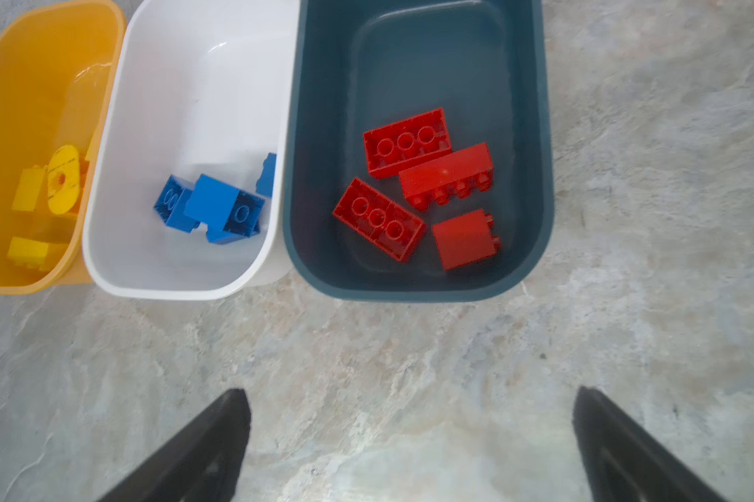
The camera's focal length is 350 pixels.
### How far left or right should I steer the arm to line up with the blue lego at (172, 202)? Give it in m. Number only. Count right as positive.
-0.196

### remaining gripper advance to the dark teal tub at (422, 31)? Give it in m. Number only.
0.268

### Q: lateral offset of the red lego at (381, 221) from the end effector's fingertips. Give it in m. Number only. Count right as positive.
-0.020

### Estimate how much forward motion is left before the fingertips come level with the blue lego at (172, 202). Give it in m. Number only.
0.202

### If the end effector should aim straight at the dark teal tub at (422, 31), what in-plane move is needed? Give it in m. Number only. Count right and up as positive.
[0.013, 0.084]

### If the gripper moves 0.3 m in the direction it points, is it still short of the red lego at (381, 221), or not?
No.

